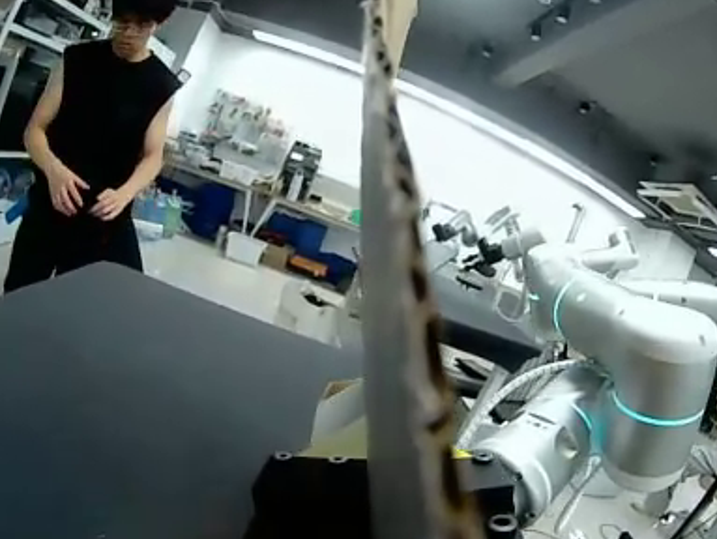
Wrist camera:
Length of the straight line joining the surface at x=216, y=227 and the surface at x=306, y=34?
8.1 feet
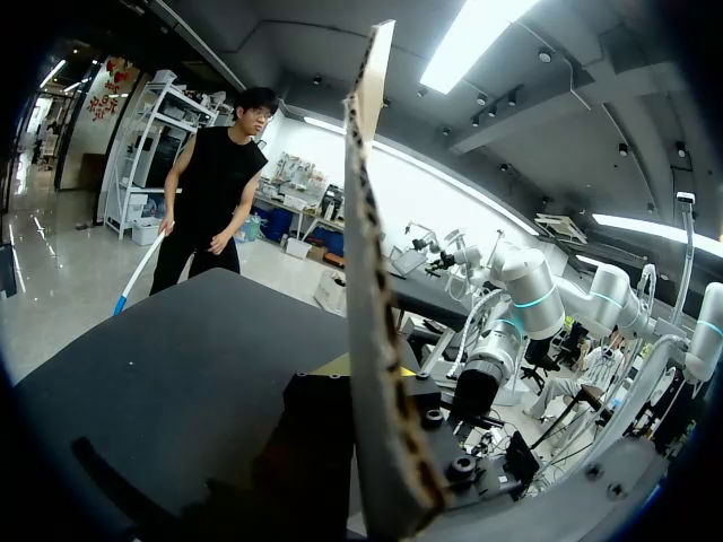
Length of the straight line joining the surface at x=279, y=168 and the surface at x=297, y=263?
7.3 feet
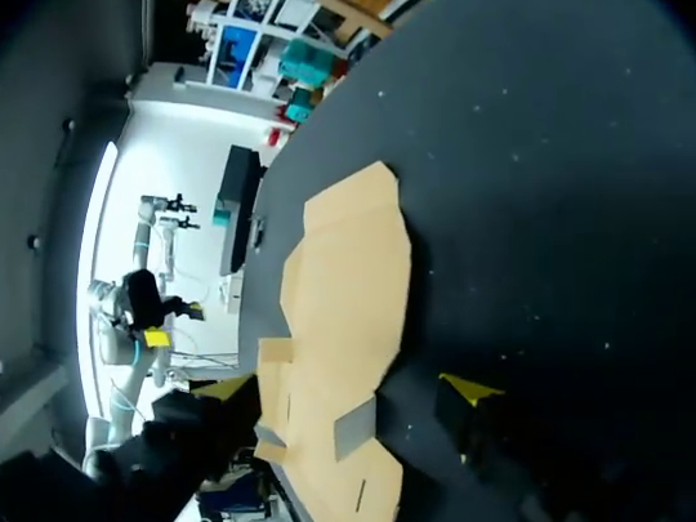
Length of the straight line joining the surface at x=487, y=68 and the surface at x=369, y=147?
0.5 feet
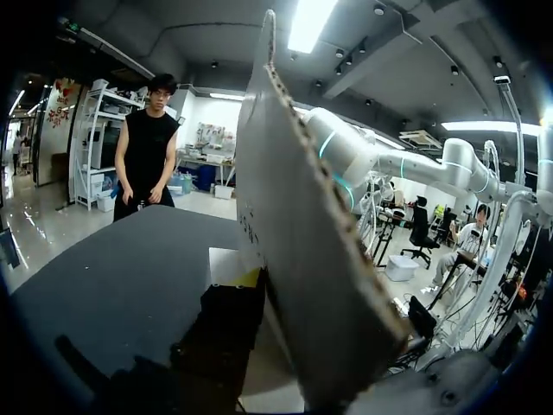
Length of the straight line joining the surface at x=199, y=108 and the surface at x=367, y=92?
14.8 feet
